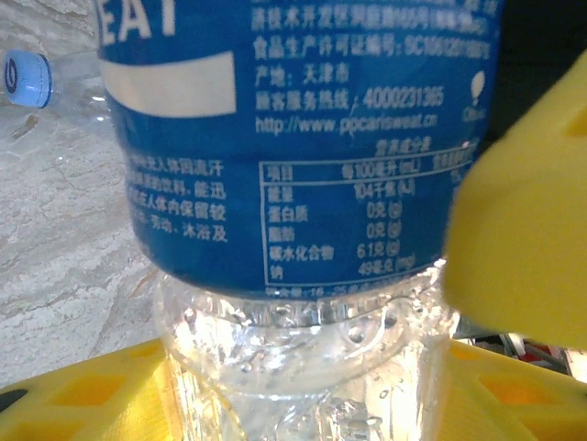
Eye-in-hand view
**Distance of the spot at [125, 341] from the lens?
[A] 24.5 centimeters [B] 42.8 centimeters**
[A] 24.5 centimeters

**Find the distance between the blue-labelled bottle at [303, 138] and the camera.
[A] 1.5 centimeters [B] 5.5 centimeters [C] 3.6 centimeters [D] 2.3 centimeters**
[B] 5.5 centimeters

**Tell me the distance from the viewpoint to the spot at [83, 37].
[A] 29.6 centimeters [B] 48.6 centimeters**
[A] 29.6 centimeters

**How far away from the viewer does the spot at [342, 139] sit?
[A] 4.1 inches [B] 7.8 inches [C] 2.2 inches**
[C] 2.2 inches

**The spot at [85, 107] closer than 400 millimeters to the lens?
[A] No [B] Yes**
[B] Yes

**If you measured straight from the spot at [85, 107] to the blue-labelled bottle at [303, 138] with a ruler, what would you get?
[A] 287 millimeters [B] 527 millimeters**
[A] 287 millimeters

